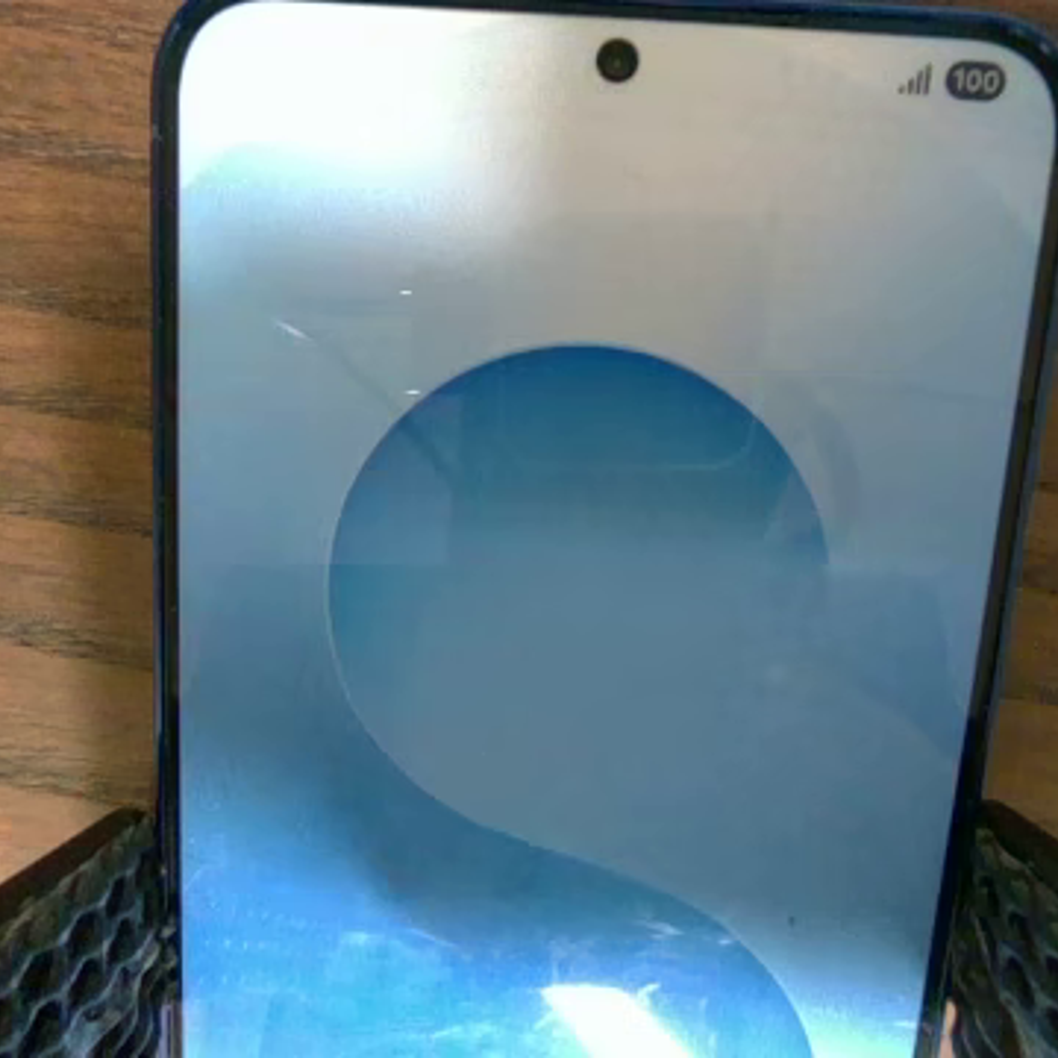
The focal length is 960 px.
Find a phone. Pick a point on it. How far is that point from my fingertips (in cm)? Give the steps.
Where the fingertips would meet: pixel (527, 868), depth ~ 9.5 cm
Phone: pixel (609, 260), depth ~ 7.5 cm
Ahead = object depth - fingertip depth = 7.5 - 9.5 = -2.0 cm
Right of the fingertips ~ 0.7 cm
Down from the fingertips ~ -5.5 cm
Distance = sqrt(ahead**2 + right**2 + down**2) = sqrt((-2.0)**2 + 0.7**2 + (-5.5)**2) = 5.9 cm
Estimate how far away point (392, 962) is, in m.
0.09
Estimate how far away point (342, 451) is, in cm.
7.9
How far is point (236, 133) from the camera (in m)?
0.07
